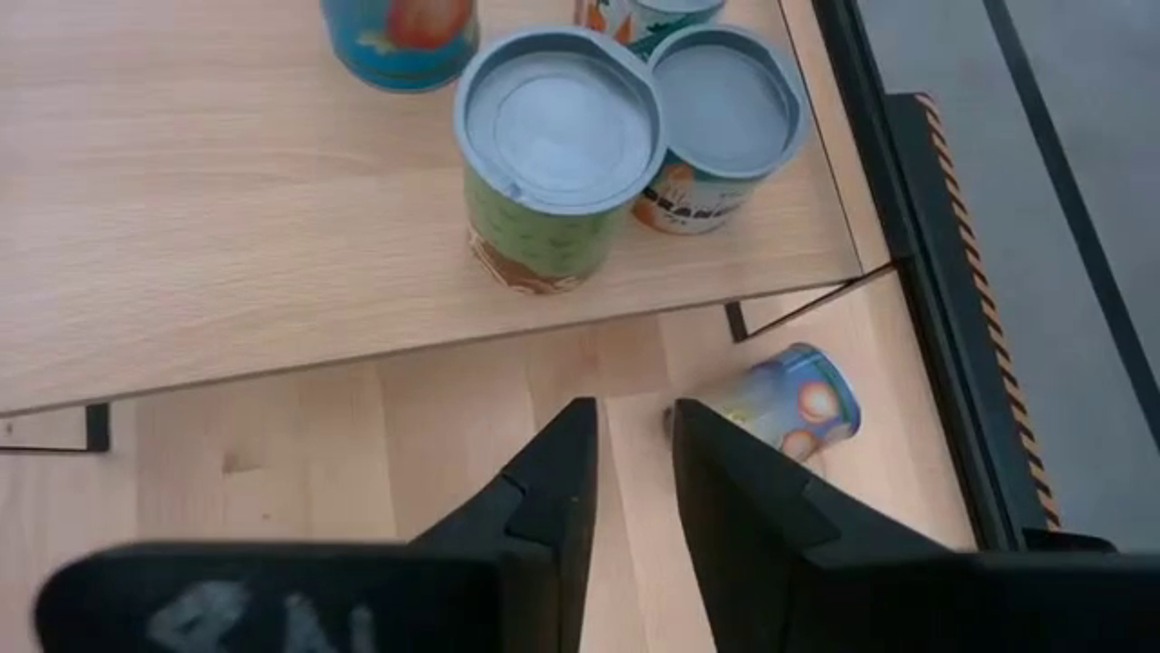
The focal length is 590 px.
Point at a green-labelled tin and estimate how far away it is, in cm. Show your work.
Position in the image: (557, 109)
Endpoints: (467, 172), (662, 143)
Span in the image = √((662 - 467)² + (172 - 143)²) = 197 px
Physical span ≈ 6.0 cm
Depth = focal length · physical span / span in the image = 590 · 6.0 / 197 = 18.0 cm
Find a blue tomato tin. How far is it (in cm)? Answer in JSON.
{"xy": [405, 42], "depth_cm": 22.9}
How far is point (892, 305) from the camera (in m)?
0.438
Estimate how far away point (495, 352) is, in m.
0.386
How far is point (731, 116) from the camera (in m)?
0.217
